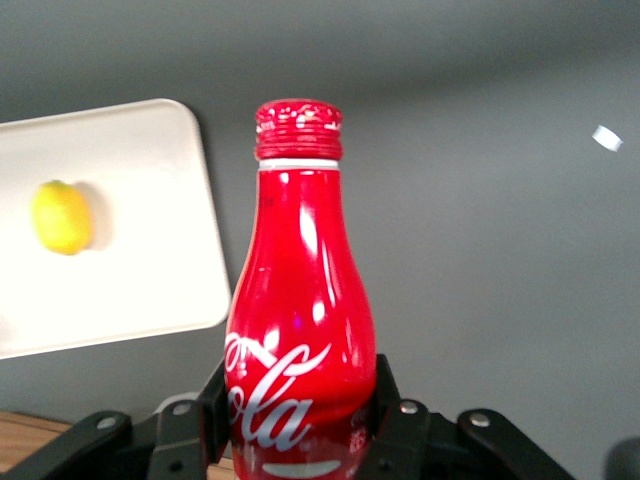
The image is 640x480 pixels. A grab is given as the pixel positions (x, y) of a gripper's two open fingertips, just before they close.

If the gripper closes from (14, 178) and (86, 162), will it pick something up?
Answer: No

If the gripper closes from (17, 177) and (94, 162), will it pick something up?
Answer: No

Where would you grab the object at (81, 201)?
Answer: [[31, 228], [101, 207]]

